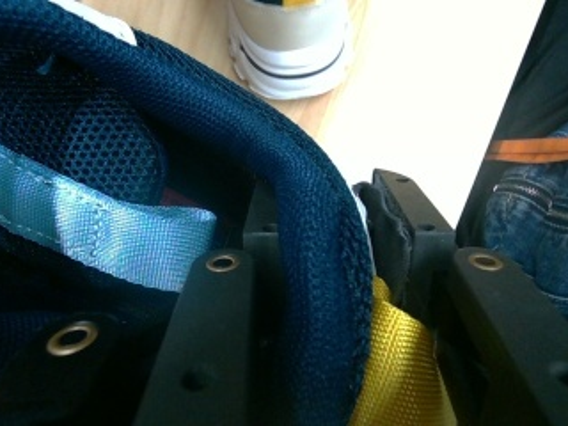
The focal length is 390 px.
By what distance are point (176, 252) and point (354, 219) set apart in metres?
0.052

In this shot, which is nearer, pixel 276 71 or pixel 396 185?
pixel 396 185

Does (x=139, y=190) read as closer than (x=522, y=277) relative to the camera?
No

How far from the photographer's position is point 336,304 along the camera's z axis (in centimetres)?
7.7

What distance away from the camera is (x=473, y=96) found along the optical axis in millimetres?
269

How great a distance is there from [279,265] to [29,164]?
0.073m

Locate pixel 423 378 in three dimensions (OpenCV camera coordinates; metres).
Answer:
(0.029, 0.035, 0.079)

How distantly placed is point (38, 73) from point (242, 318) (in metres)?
0.089

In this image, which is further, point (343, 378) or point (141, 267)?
point (141, 267)

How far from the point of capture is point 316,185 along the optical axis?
8.6 cm

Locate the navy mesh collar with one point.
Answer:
(322, 240)

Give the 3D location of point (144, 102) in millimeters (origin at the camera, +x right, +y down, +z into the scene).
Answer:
(-34, -27, 96)

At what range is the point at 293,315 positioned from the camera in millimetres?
78

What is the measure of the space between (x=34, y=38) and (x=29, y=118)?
0.025 meters

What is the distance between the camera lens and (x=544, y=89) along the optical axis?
1.052 ft

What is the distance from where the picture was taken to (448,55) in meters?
0.271

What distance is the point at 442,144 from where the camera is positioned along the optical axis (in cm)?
26.9

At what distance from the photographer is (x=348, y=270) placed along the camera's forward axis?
3.15 inches
